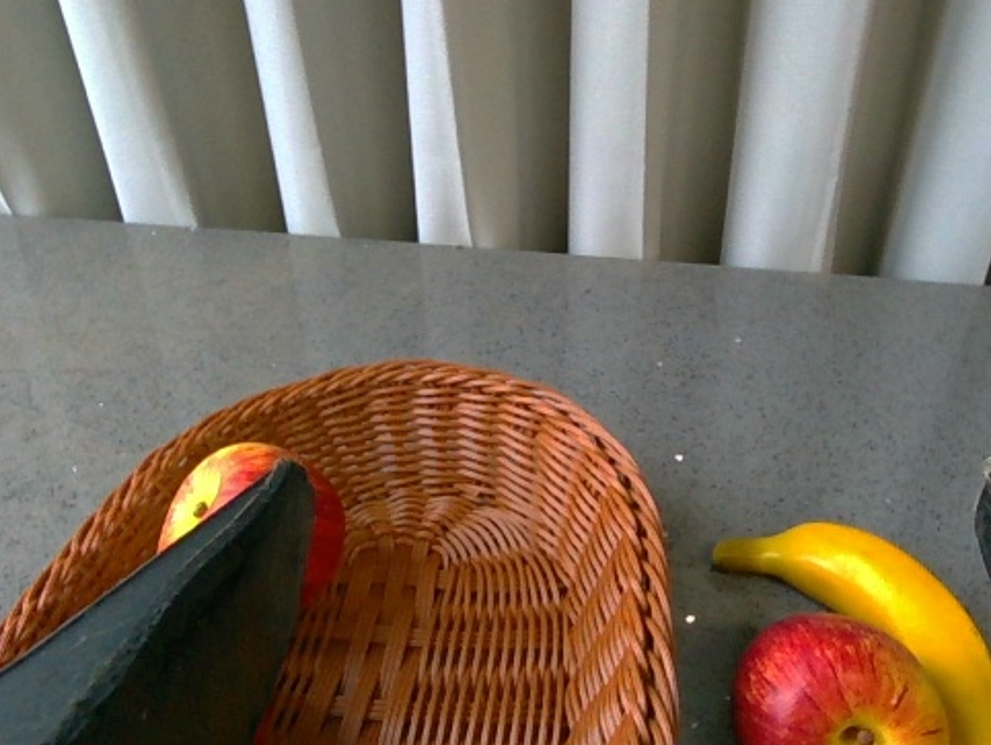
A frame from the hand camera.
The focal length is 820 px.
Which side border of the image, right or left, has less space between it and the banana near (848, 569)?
Right.
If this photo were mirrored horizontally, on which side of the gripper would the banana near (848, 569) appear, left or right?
Left.
